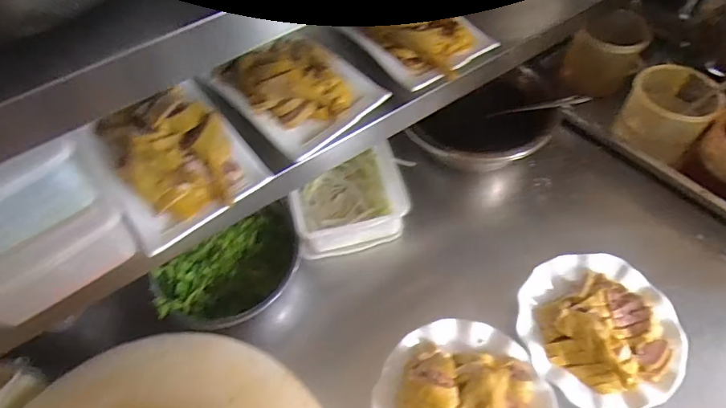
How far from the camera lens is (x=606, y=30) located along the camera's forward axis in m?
0.843

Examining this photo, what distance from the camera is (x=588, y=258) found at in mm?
672

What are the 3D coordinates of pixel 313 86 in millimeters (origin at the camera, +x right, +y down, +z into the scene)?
(-61, -146, 555)

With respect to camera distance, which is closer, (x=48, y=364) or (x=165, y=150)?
(x=165, y=150)

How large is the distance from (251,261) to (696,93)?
779mm

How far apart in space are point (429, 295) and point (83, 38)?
0.812 metres

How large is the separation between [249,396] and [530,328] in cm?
37.9

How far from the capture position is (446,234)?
98.9 centimetres

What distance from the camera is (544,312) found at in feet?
2.011

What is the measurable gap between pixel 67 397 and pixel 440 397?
18.27 inches

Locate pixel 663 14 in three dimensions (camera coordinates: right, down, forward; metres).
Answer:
(0.628, -0.395, 0.934)

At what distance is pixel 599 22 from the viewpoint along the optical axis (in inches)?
33.19

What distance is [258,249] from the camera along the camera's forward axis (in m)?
0.717

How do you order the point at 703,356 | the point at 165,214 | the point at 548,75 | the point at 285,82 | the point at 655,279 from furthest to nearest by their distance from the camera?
the point at 548,75
the point at 655,279
the point at 703,356
the point at 285,82
the point at 165,214

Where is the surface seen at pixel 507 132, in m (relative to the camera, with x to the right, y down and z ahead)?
(0.258, -0.129, 0.802)

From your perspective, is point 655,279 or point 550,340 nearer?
point 550,340

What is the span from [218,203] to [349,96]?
21.7 cm

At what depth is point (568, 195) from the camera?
77.1 cm

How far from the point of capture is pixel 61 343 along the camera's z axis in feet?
2.245

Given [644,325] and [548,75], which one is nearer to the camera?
[644,325]

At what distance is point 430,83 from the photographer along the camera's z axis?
0.581 m

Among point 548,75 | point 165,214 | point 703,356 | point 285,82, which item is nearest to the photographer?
point 165,214

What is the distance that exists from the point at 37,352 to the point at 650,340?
84.7 centimetres
